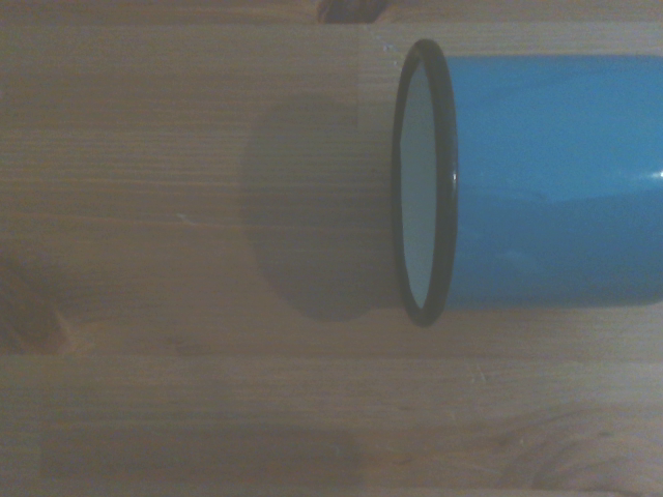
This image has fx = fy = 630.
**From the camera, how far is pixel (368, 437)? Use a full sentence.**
The distance between the camera and pixel (368, 437) comes out to 237 millimetres.

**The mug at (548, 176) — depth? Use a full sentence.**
The distance from the camera to the mug at (548, 176) is 162 millimetres.

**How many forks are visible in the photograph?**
There are no forks visible in the photograph.

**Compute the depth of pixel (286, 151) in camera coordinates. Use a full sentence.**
Pixel (286, 151) is at a depth of 257 millimetres.

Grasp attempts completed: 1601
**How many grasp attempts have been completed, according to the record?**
A total of 1601 grasp attempts have been completed.

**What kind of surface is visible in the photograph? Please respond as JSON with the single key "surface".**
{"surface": "wooden tabletop"}

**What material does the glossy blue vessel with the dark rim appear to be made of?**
It appears to be made of enamelled metal.

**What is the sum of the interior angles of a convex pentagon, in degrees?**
540 degrees

